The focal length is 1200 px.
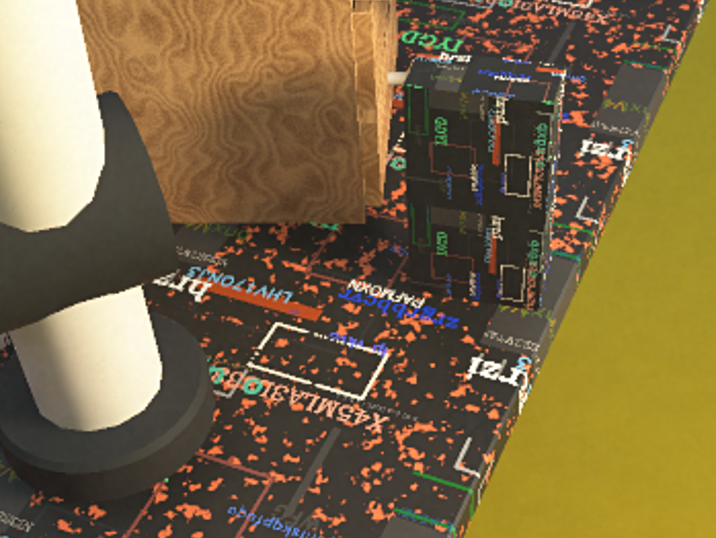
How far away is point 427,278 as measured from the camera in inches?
31.51

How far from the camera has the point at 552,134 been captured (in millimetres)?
700

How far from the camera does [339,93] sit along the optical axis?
31.21 inches

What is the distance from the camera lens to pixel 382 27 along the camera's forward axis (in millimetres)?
855

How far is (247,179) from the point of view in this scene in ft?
2.781

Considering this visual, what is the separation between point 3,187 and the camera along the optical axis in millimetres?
558

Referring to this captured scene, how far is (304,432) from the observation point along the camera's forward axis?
728 mm

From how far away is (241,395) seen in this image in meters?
0.753

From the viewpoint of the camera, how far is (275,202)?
860mm
